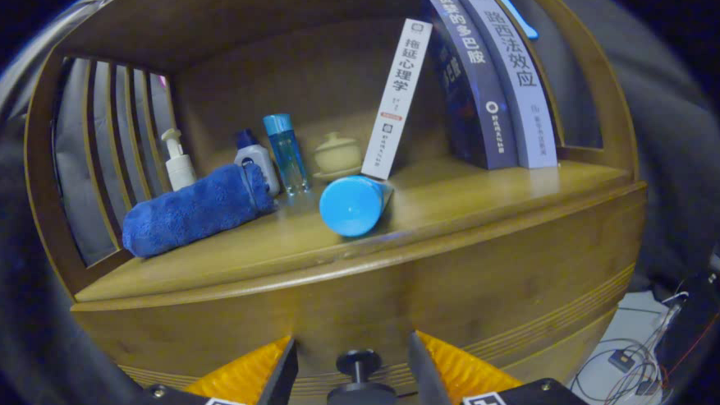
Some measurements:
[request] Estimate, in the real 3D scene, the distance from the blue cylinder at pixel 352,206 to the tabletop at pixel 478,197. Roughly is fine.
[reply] 9 centimetres
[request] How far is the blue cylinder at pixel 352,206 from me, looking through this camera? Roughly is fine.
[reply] 14 centimetres
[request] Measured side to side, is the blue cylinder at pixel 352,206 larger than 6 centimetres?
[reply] nope
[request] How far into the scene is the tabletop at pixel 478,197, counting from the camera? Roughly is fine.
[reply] 16 centimetres
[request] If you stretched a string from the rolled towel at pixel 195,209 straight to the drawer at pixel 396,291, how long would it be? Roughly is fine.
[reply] 21 centimetres
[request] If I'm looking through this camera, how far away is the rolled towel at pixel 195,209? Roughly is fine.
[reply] 23 centimetres
